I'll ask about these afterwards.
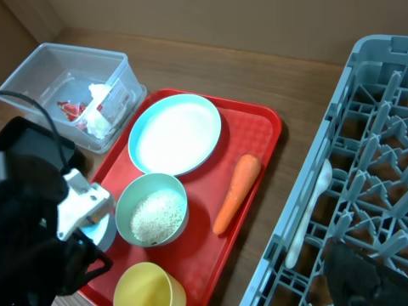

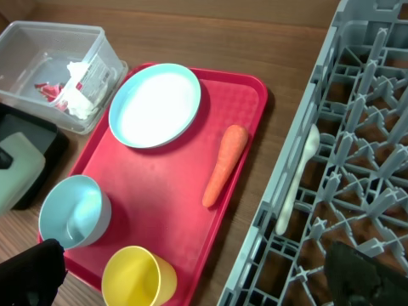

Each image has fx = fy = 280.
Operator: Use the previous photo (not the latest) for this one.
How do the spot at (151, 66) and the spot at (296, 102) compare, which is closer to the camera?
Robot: the spot at (296, 102)
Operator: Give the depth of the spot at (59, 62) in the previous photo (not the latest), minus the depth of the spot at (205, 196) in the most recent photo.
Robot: 30.1 cm
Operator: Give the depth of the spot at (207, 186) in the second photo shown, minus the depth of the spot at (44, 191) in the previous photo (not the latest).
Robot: 17.9 cm
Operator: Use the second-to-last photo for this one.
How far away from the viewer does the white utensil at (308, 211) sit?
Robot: approx. 36.7 cm
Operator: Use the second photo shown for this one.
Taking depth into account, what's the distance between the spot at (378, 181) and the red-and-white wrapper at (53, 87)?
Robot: approx. 65.8 cm
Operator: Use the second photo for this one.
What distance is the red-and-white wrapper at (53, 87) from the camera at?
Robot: approx. 62.3 cm
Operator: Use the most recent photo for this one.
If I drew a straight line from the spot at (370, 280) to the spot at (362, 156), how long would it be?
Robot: approx. 34.0 cm
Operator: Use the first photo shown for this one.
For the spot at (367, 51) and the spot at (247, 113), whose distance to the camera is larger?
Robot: the spot at (247, 113)
